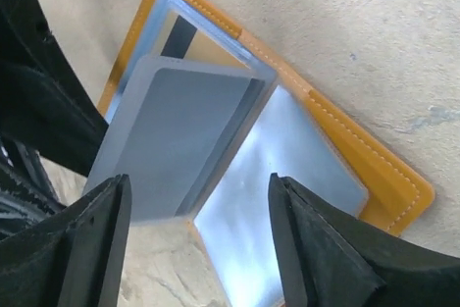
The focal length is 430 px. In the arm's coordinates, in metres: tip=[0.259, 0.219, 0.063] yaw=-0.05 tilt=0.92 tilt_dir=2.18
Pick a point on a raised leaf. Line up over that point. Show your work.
Raised leaf: at (185, 128)
Where the gripper would land: (267, 170)
Offset right in the image: about -0.019 m
Offset up in the image: about 0.020 m
Image right, in the arm's axes = (cos(yaw), sin(yaw)) = (cos(-0.05), sin(-0.05)) = (0.999, -0.050)
Image up, in the arm's axes = (-sin(yaw), cos(yaw)) = (0.050, 0.999)
Move = offset right * image right + offset up * image up = -0.019 * (0.999, -0.050) + 0.020 * (0.050, 0.999) = (-0.018, 0.021) m
New position = tip + move = (0.259, 0.219) + (-0.018, 0.021) = (0.241, 0.240) m
Distance to move = sqrt((-0.018)^2 + 0.021^2) = 0.028 m
Lined up to begin with (within 0.02 m)? 0.028 >= 0.02, so no
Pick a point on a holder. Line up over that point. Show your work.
Holder: at (372, 158)
Where the gripper would land: (267, 170)
Offset right in the image: about 0.044 m
Offset up in the image: about 0.011 m
Image right, in the arm's axes = (cos(yaw), sin(yaw)) = (cos(-0.05), sin(-0.05)) = (0.999, -0.050)
Image up, in the arm's axes = (-sin(yaw), cos(yaw)) = (0.050, 0.999)
Move = offset right * image right + offset up * image up = 0.044 * (0.999, -0.050) + 0.011 * (0.050, 0.999) = (0.045, 0.009) m
New position = tip + move = (0.259, 0.219) + (0.045, 0.009) = (0.304, 0.228) m
Distance to move = sqrt(0.045^2 + 0.009^2) = 0.046 m
Lined up to begin with (within 0.02 m)? 0.046 >= 0.02, so no
